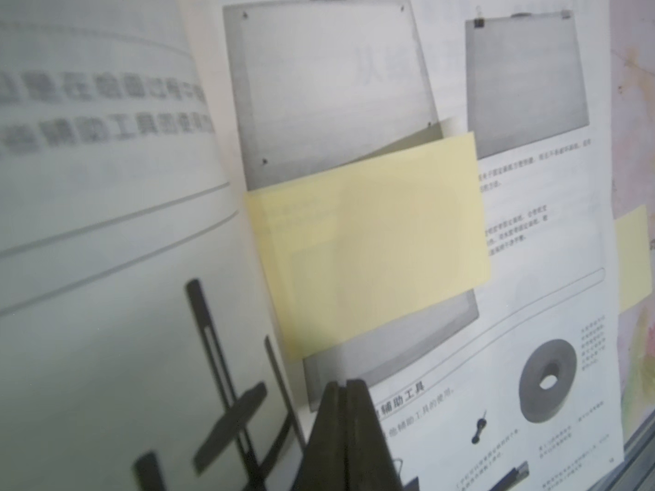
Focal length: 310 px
- What's the approach-axis offset to the sticky note at x=368, y=240 from the fingertips in m?
- roughly 0.033 m
- What's the sideways correction so the jaws line up with the sticky note at x=368, y=240 in m?
- right 0.008 m
- The sticky note at x=368, y=240: does the gripper go up or down in its camera picture to point straight at it?
- up
